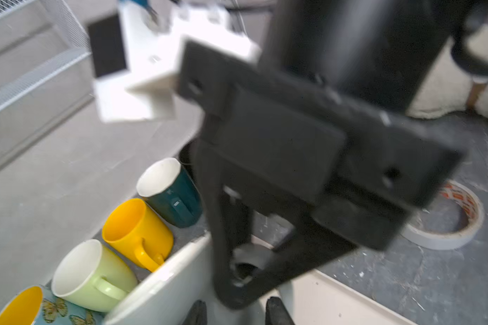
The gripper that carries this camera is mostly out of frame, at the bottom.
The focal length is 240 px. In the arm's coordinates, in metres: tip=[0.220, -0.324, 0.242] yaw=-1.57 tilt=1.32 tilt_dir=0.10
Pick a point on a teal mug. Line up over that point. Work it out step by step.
Teal mug: pixel (181, 198)
Going straight down, the gripper lands: below the image
Error right in the image ≈ -0.152 m
Error up in the image ≈ 0.245 m
Image right, in the arm's axes = (cos(yaw), sin(yaw)) = (cos(-1.57), sin(-1.57)) = (0.001, -1.000)
Image up, in the arm's axes = (-sin(yaw), cos(yaw)) = (1.000, 0.001)
Move = error right × image right + error up × image up = -0.152 × (0.001, -1.000) + 0.245 × (1.000, 0.001) = (0.245, 0.152) m
New position = tip + move = (0.220, -0.324) + (0.245, 0.152) = (0.465, -0.172) m
Distance to move = √(0.245² + 0.152²) = 0.288 m
Already lined up (within 0.02 m)? 0.288 ≥ 0.02, so no
